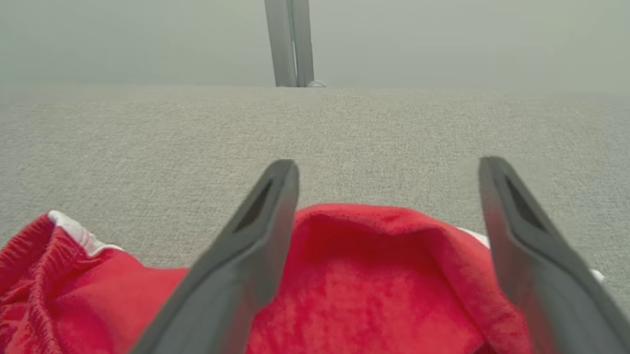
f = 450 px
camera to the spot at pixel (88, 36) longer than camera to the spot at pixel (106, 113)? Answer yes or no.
Yes
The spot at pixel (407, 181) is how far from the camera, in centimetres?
31.8
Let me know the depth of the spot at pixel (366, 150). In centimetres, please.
35.4
